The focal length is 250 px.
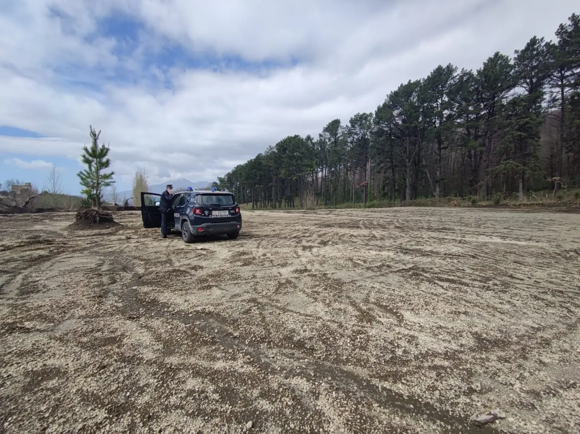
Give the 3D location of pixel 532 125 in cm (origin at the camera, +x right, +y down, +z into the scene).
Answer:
(2367, -888, 2408)

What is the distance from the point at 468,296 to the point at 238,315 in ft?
10.9

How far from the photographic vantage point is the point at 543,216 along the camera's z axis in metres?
13.4

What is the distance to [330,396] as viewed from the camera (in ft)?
6.10

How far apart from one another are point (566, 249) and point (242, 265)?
8.01 m

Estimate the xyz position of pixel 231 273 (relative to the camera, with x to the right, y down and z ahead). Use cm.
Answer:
(-113, 109, 477)

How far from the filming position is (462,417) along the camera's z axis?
168 centimetres

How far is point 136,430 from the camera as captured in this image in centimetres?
158

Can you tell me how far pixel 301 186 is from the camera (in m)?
53.1

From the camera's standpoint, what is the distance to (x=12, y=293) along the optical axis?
12.6ft

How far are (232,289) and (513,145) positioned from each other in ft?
108

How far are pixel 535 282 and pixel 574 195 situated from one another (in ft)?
73.7

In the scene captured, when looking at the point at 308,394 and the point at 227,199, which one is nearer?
the point at 308,394

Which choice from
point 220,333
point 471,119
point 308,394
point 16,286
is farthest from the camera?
point 471,119

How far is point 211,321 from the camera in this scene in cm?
298

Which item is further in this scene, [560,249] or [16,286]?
[560,249]

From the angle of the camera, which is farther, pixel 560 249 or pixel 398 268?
pixel 560 249

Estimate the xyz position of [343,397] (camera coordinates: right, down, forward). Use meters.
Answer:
(0.40, 1.36, 1.85)

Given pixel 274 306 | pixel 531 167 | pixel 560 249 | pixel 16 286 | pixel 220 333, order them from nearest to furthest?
pixel 220 333, pixel 274 306, pixel 16 286, pixel 560 249, pixel 531 167

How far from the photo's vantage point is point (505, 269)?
4.82 meters

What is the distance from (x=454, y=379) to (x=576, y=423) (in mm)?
668

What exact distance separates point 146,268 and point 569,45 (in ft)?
131

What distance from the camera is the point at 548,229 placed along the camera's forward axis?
9.31 metres
